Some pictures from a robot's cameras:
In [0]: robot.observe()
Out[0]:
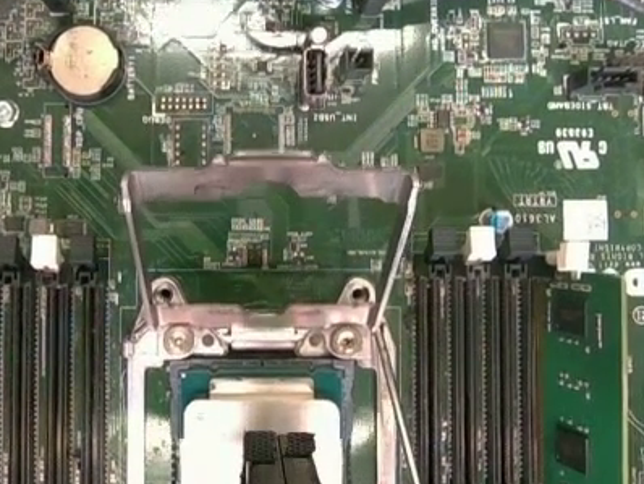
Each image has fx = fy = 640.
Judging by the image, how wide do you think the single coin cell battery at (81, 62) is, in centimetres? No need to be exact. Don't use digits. two centimetres
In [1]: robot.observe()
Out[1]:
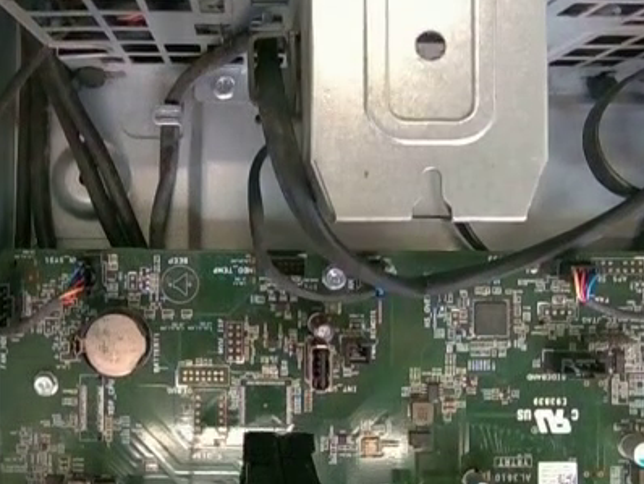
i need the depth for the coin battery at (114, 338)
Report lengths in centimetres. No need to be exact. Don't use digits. twenty centimetres
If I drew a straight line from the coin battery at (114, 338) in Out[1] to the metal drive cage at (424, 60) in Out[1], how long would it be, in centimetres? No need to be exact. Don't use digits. thirteen centimetres
